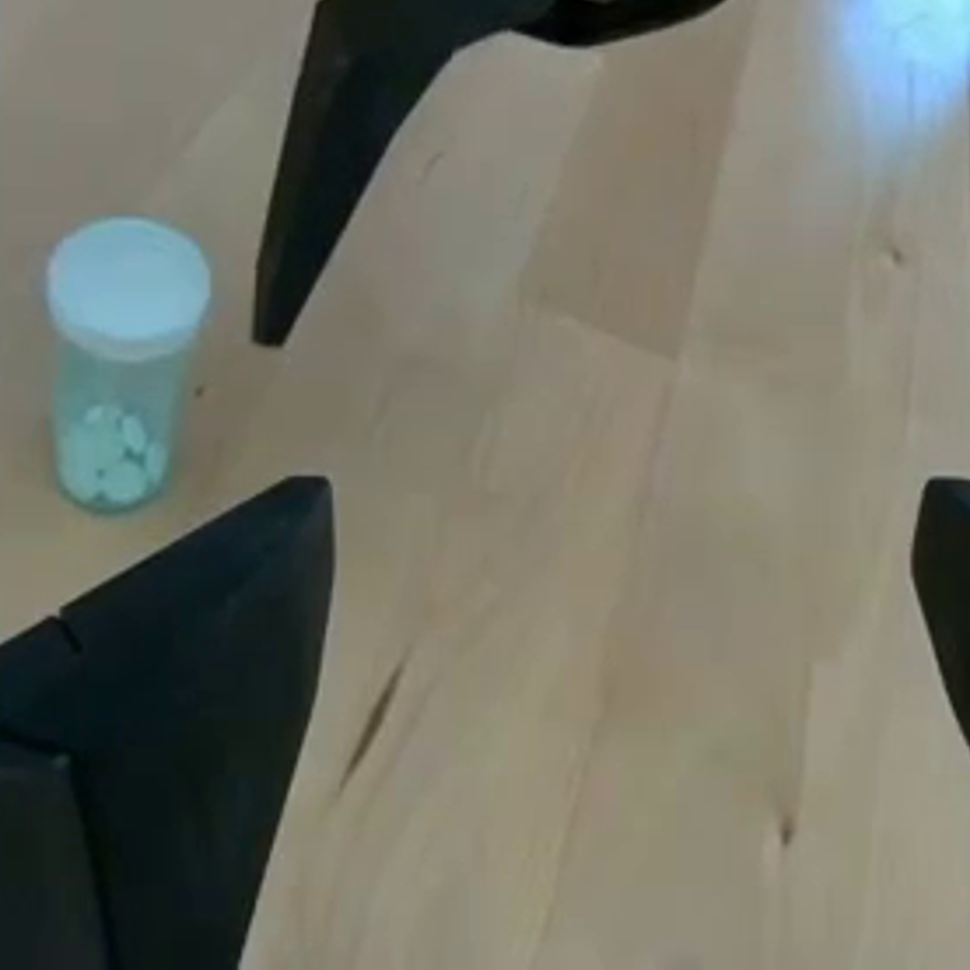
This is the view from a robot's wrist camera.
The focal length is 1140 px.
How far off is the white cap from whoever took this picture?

That's 18.9 centimetres.

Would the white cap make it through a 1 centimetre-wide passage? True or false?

false

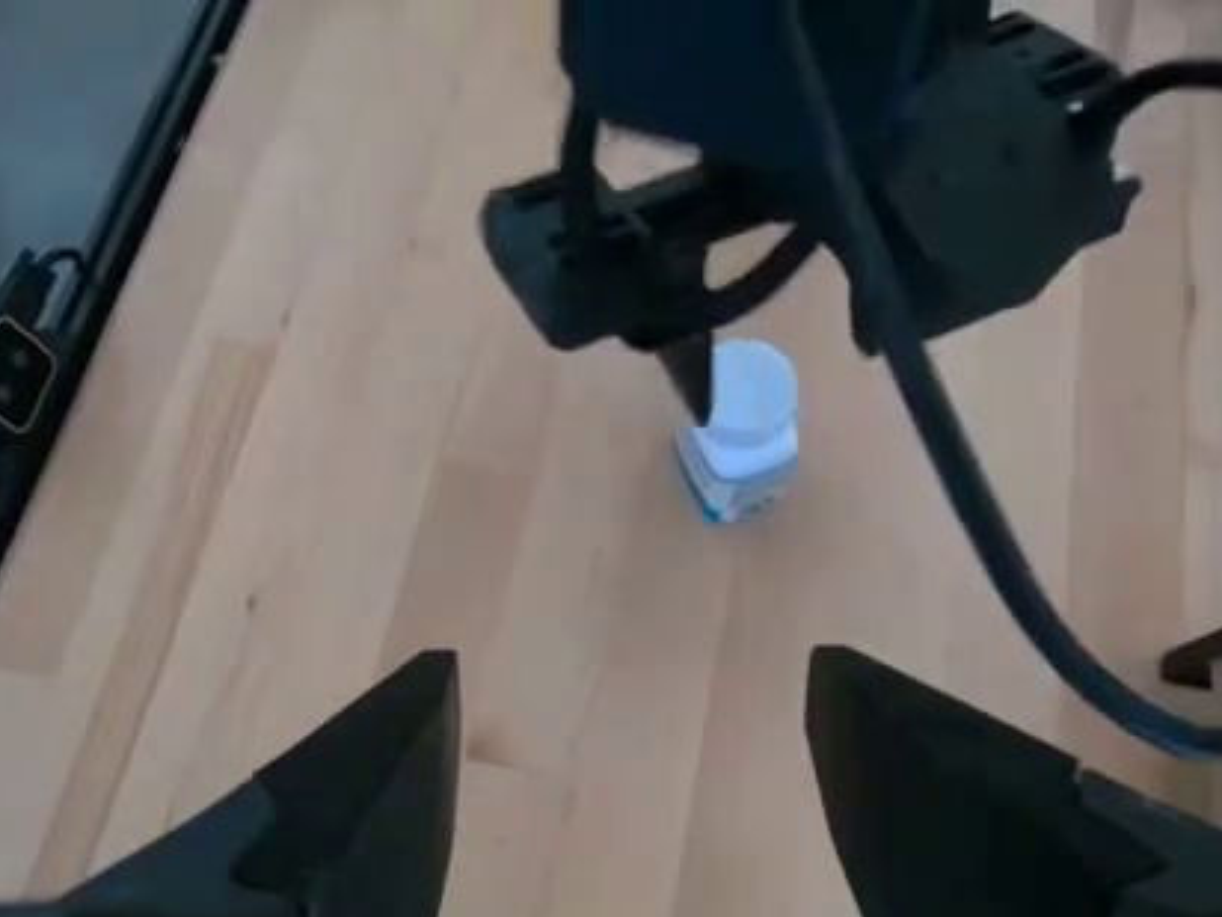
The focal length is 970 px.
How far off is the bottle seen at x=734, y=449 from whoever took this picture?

That's 37.5 centimetres.

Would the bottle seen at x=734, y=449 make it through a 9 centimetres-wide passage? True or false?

true

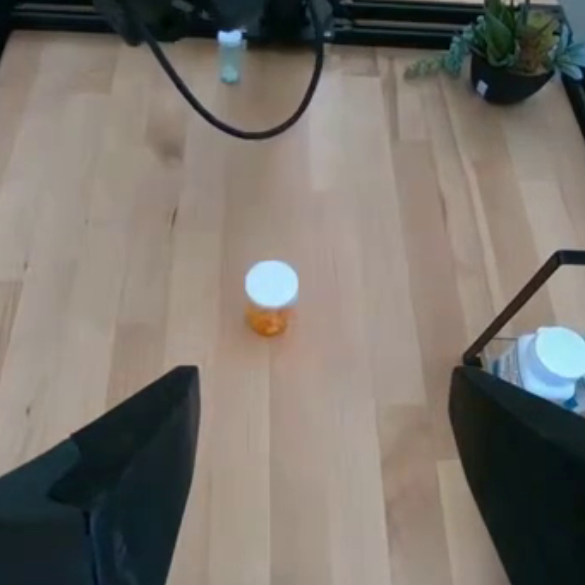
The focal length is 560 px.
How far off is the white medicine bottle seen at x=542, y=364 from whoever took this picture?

That's 38.3 centimetres.

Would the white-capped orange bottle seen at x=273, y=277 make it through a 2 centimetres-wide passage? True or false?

false

